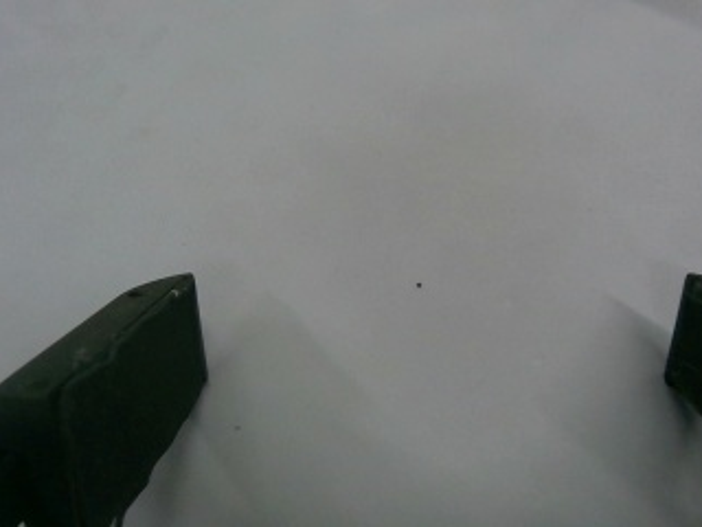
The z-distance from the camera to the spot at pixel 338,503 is 8.8 centimetres.
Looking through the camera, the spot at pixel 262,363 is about 10.1 centimetres away.
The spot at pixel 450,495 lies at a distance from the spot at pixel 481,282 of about 4.4 centimetres.
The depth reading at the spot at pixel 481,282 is 10.4 centimetres.
